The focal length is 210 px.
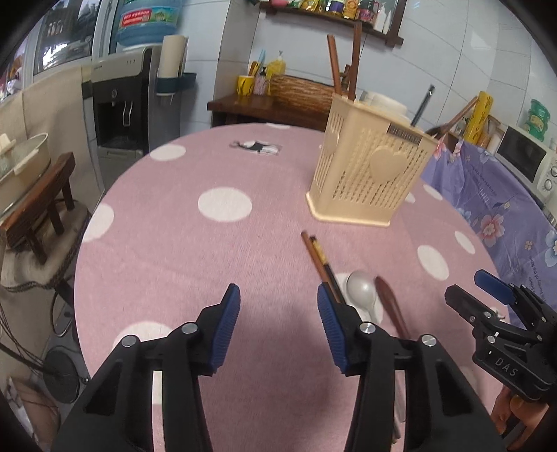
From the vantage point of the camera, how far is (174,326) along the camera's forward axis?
14.8cm

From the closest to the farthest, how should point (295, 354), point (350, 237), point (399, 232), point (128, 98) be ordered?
point (295, 354) < point (350, 237) < point (399, 232) < point (128, 98)

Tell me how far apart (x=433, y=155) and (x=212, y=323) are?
952mm

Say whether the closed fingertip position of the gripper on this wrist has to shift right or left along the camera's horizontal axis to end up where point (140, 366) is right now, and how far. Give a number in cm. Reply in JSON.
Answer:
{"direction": "left", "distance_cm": 5.1}

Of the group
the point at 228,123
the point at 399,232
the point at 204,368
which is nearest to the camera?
the point at 204,368

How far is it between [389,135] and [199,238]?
9.34 inches

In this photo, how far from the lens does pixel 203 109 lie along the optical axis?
79.4cm

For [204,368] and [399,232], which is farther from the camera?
[399,232]

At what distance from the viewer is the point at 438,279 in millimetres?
245

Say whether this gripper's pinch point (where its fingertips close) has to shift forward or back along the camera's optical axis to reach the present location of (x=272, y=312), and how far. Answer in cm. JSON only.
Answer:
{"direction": "forward", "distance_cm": 4.7}

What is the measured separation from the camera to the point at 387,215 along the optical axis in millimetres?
292

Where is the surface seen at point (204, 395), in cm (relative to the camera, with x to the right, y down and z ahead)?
(-5.4, 11.8, 11.5)

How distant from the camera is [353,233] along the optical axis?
0.278 metres

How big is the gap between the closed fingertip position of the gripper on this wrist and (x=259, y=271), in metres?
0.079

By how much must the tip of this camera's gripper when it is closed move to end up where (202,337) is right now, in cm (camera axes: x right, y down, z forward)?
(-3.0, 0.6, -5.7)

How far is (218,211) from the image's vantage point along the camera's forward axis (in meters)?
0.257

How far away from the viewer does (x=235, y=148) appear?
39.6 centimetres

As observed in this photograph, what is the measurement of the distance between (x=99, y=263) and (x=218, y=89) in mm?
890

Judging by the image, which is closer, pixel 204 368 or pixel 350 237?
pixel 204 368

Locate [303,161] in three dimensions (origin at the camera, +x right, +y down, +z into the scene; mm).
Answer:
(49, -143, 407)

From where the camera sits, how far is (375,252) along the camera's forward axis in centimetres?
25.9

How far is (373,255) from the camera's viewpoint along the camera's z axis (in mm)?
253

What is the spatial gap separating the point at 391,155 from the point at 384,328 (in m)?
0.191

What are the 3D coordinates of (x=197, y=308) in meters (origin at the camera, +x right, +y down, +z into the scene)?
(-0.069, 0.064, 0.165)

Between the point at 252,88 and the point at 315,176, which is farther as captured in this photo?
the point at 252,88

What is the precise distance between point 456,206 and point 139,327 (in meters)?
1.207

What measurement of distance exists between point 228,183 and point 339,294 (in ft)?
0.714
